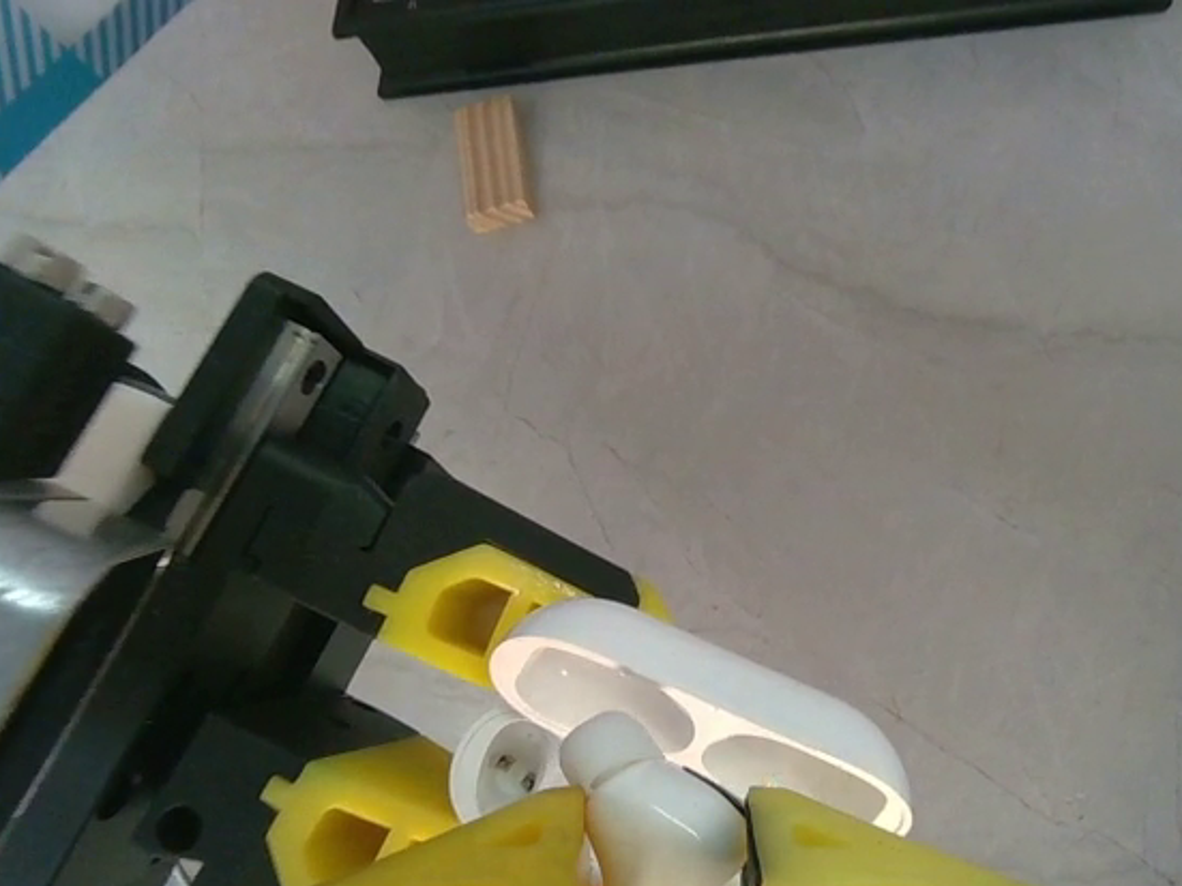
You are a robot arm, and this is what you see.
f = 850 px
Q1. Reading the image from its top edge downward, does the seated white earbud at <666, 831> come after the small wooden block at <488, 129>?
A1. yes

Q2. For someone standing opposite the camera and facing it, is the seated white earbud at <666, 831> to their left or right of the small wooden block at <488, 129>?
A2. left

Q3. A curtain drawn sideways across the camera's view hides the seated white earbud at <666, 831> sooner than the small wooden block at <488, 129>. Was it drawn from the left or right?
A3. right

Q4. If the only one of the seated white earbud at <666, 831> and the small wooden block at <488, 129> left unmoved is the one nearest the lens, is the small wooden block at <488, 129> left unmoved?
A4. no

